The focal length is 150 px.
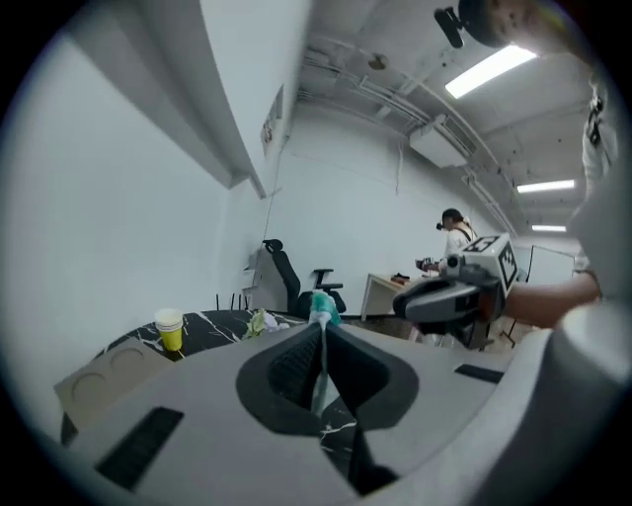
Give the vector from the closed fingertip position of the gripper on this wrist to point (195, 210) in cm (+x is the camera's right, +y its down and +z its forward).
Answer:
(-59.7, -25.0, 46.6)

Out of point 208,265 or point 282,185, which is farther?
point 282,185

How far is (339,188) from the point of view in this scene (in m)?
1.841

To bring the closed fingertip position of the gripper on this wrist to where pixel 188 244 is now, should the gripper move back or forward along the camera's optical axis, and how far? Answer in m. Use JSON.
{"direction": "forward", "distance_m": 0.456}

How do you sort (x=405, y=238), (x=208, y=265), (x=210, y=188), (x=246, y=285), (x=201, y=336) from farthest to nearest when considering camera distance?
(x=405, y=238) > (x=246, y=285) > (x=208, y=265) > (x=210, y=188) > (x=201, y=336)

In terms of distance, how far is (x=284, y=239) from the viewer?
1745 mm

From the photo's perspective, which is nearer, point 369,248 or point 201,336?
point 201,336

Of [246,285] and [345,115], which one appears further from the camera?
[345,115]

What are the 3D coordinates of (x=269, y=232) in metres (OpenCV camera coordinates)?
(-0.590, -0.220, 1.696)

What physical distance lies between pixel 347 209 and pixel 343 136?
1.066 metres

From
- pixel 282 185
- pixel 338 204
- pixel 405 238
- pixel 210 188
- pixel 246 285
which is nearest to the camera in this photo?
pixel 210 188

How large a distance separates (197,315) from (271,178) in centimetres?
154.7

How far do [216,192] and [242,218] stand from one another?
1.062ft

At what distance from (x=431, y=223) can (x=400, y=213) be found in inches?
29.48

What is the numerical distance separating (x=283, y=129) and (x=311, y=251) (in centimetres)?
149.7

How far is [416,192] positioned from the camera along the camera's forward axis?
2122 millimetres

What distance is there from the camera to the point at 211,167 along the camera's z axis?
621mm

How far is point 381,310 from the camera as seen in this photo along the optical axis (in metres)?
2.213

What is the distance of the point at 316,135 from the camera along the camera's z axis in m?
1.711

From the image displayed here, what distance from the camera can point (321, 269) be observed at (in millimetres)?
1830

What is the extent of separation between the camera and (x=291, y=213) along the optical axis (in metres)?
1.736

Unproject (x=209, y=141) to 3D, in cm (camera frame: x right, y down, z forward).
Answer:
(-52.1, -52.2, 52.0)

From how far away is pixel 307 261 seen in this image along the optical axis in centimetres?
183.4

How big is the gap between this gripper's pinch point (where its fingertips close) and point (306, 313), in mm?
1389

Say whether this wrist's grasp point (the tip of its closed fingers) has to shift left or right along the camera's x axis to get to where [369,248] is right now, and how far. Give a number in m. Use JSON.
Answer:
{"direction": "right", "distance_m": 0.695}

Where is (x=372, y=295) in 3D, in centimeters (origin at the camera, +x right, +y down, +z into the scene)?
(79.8, 65.3, 211.6)

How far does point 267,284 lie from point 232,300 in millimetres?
752
